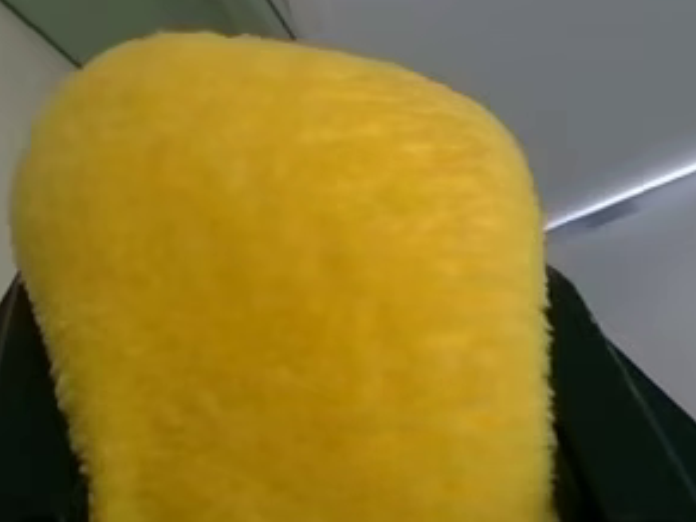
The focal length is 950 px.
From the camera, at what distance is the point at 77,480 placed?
6.3 centimetres

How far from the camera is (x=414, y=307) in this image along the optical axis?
0.215ft

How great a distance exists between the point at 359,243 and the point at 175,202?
0.013m

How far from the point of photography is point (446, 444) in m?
0.064

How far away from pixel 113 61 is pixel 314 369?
0.033m

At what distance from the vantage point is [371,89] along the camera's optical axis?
0.073m

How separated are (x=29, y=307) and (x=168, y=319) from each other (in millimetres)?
16

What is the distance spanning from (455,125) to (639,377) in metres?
0.023

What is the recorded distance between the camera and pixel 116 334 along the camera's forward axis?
6.6cm

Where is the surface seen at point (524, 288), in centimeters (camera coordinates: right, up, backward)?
(1.2, -0.2, -7.1)

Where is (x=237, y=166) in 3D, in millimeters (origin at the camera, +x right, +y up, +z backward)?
(-8, 7, -67)

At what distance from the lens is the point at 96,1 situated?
57.7 centimetres

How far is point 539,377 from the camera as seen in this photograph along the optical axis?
0.069m

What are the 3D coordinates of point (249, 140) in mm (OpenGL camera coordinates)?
(-7, 9, -68)

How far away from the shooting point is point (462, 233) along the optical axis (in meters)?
0.068

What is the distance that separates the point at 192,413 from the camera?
0.064 meters

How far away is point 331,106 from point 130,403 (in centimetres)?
2.6
